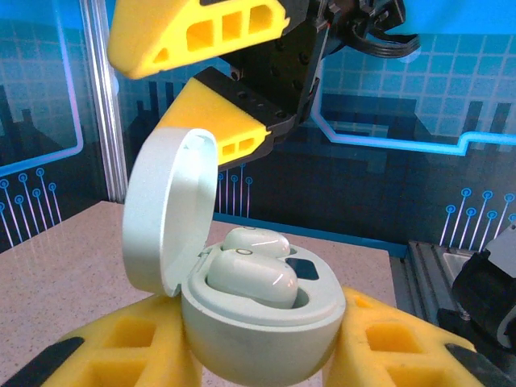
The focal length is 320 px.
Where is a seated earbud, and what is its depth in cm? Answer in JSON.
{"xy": [240, 272], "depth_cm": 6.7}
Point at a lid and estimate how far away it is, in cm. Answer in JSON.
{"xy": [189, 161], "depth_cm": 9.0}
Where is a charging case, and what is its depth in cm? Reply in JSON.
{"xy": [251, 343], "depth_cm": 5.8}
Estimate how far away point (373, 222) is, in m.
0.677
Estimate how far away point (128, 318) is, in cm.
6.8
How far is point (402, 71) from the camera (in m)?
0.565
